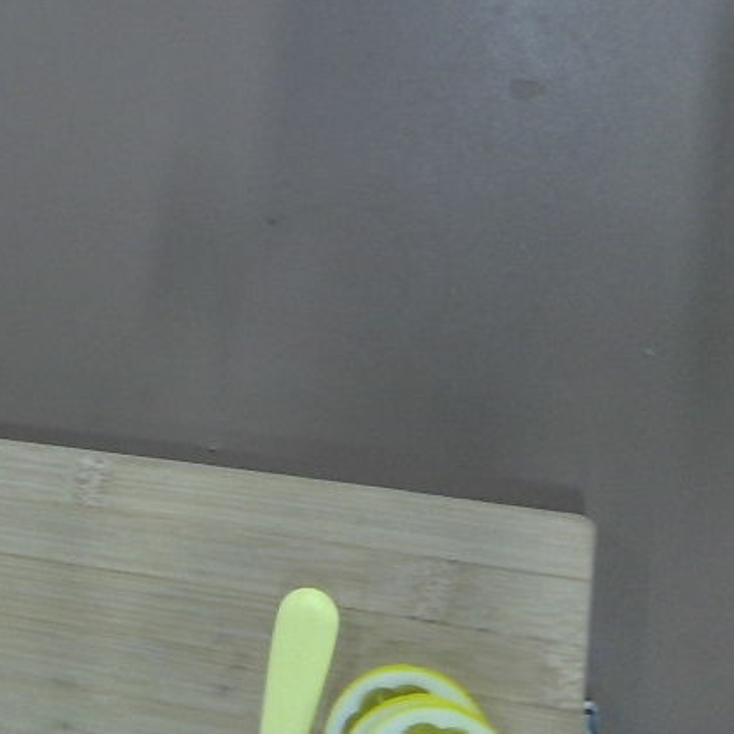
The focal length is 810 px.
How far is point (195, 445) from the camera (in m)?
0.322
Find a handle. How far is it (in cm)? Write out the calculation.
Location: (308, 620)
Edges: (269, 657), (326, 668)
Apparent span = √((326 − 269)² + (668 − 657)²) = 58 px
Actual span ≈ 2.1 cm
Distance = focal length × actual span / apparent span = 810 × 2.1 / 58 = 29.3 cm
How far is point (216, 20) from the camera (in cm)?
34.0
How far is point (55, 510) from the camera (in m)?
0.320
